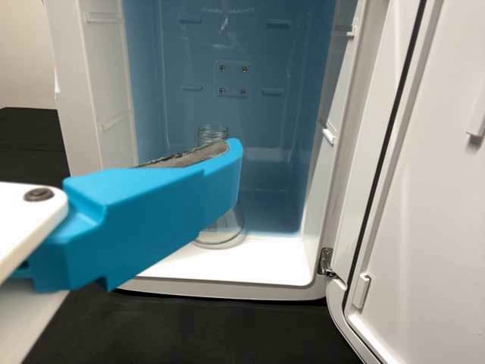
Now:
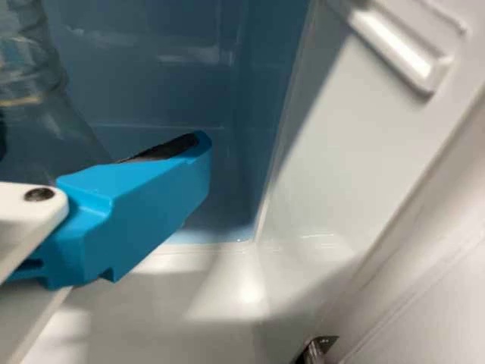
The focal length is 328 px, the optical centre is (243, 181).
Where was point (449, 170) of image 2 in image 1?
[335, 185]
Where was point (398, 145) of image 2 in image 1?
[326, 181]
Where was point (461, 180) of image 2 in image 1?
[339, 187]
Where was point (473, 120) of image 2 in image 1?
[335, 171]
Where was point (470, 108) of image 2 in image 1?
[333, 169]
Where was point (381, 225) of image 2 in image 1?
[325, 204]
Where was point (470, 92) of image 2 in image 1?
[332, 165]
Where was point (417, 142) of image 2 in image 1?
[328, 179]
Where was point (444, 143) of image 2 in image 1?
[331, 177]
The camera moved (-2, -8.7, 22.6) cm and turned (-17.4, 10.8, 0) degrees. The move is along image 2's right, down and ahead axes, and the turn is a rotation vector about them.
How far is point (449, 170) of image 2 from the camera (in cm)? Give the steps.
Same point in image 1: (335, 185)
Lens distortion: small
With the camera's turn undone = (335, 185) rotated by (17.4, -10.8, 0) degrees = (273, 84)
Shift in x = 273 - 449 = -176 px
Pixels from centre = 273 - 243 = 30 px
Depth = (focal length × move right - pixels from centre × move ahead) / shift = (328 × (-2) - 30 × 22.6) / (-176) = (-656 - 678) / (-176) = -1334 / (-176) = 7.6 cm
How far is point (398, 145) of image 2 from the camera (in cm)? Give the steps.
Same point in image 1: (326, 181)
Lens distortion: small
With the camera's turn undone = (326, 181) rotated by (17.4, -10.8, 0) degrees = (264, 79)
Shift in x = 264 - 398 = -134 px
Pixels from centre = 264 - 243 = 21 px
Depth = (focal length × move right - pixels from centre × move ahead) / shift = (328 × (-2) - 21 × 22.6) / (-134) = (-656 - 474.6) / (-134) = -1130.6 / (-134) = 8.4 cm
